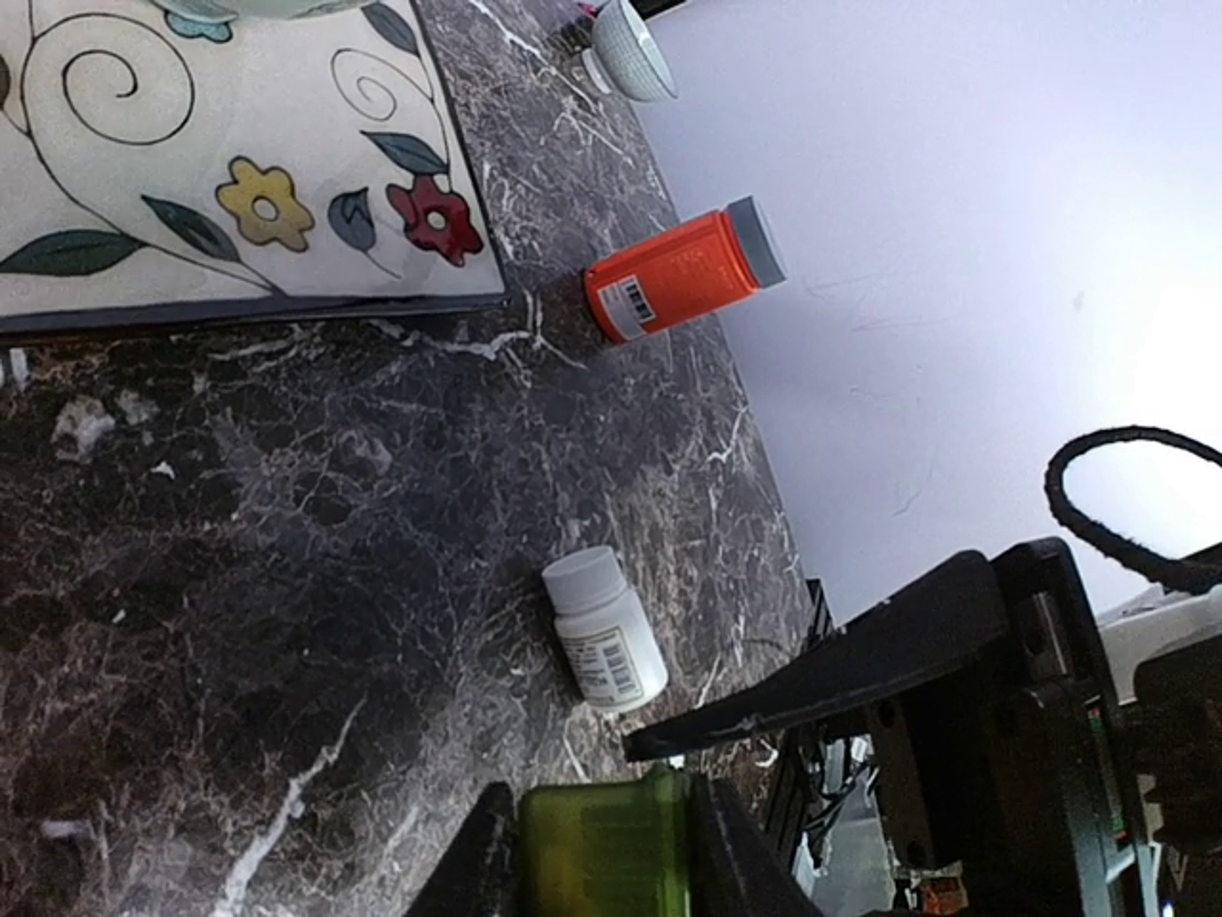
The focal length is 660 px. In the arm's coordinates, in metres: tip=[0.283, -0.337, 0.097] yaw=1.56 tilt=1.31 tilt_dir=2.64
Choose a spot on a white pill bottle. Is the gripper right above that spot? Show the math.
White pill bottle: at (608, 627)
Spot straight below the gripper: (610, 808)
Error right in the image ~ 0.102 m
Error up in the image ~ 0.074 m
Image right, in the arm's axes = (cos(yaw), sin(yaw)) = (cos(1.56), sin(1.56)) = (0.011, 1.000)
Image up, in the arm's axes = (-sin(yaw), cos(yaw)) = (-1.000, 0.011)
Move = error right * image right + error up * image up = 0.102 * (0.011, 1.000) + 0.074 * (-1.000, 0.011) = (-0.073, 0.103) m
Goal = tip + move = (0.283, -0.337) + (-0.073, 0.103) = (0.210, -0.234) m
Length of the move = sqrt((-0.073)**2 + 0.103**2) = 0.126 m
Lined up (within 0.02 m)? 0.126 >= 0.02, so no
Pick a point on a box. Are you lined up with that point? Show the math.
Box: at (604, 851)
Spot straight below the gripper: (610, 808)
Error right in the image ~ -0.011 m
Error up in the image ~ -0.006 m
Image right, in the arm's axes = (cos(yaw), sin(yaw)) = (cos(1.56), sin(1.56)) = (0.011, 1.000)
Image up, in the arm's axes = (-sin(yaw), cos(yaw)) = (-1.000, 0.011)
Move = error right * image right + error up * image up = -0.011 * (0.011, 1.000) + (-0.006) * (-1.000, 0.011) = (0.006, -0.011) m
Goal = tip + move = (0.283, -0.337) + (0.006, -0.011) = (0.289, -0.348) m
Length of the move = sqrt(0.006**2 + (-0.011)**2) = 0.013 m
Lined up (within 0.02 m)? 0.013 < 0.02, so yes
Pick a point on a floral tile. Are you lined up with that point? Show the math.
Floral tile: at (212, 155)
Spot straight below the gripper: (610, 808)
Error right in the image ~ -0.084 m
Error up in the image ~ 0.144 m
Image right, in the arm's axes = (cos(yaw), sin(yaw)) = (cos(1.56), sin(1.56)) = (0.011, 1.000)
Image up, in the arm's axes = (-sin(yaw), cos(yaw)) = (-1.000, 0.011)
Move = error right * image right + error up * image up = -0.084 * (0.011, 1.000) + 0.144 * (-1.000, 0.011) = (-0.145, -0.082) m
Goal = tip + move = (0.283, -0.337) + (-0.145, -0.082) = (0.138, -0.419) m
Length of the move = sqrt((-0.145)**2 + (-0.082)**2) = 0.167 m
Lined up (within 0.02 m)? 0.167 >= 0.02, so no
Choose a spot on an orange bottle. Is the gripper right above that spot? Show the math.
Orange bottle: at (678, 272)
Spot straight below the gripper: (610, 808)
Error right in the image ~ 0.123 m
Error up in the image ~ 0.268 m
Image right, in the arm's axes = (cos(yaw), sin(yaw)) = (cos(1.56), sin(1.56)) = (0.011, 1.000)
Image up, in the arm's axes = (-sin(yaw), cos(yaw)) = (-1.000, 0.011)
Move = error right * image right + error up * image up = 0.123 * (0.011, 1.000) + 0.268 * (-1.000, 0.011) = (-0.267, 0.126) m
Goal = tip + move = (0.283, -0.337) + (-0.267, 0.126) = (0.016, -0.211) m
Length of the move = sqrt((-0.267)**2 + 0.126**2) = 0.295 m
Lined up (within 0.02 m)? 0.295 >= 0.02, so no
